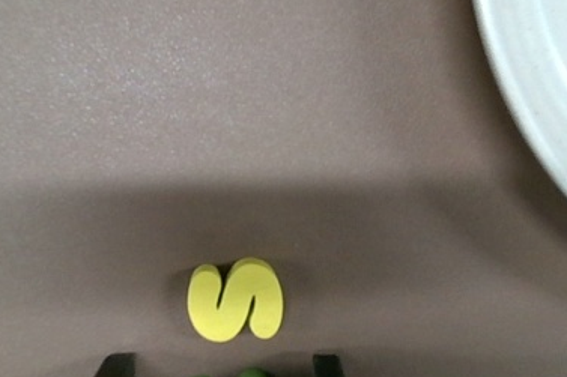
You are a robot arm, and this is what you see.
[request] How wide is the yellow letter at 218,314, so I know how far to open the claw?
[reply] Approximately 0.9 inches.
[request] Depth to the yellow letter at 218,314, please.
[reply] The camera is 5.8 inches from the yellow letter at 218,314.
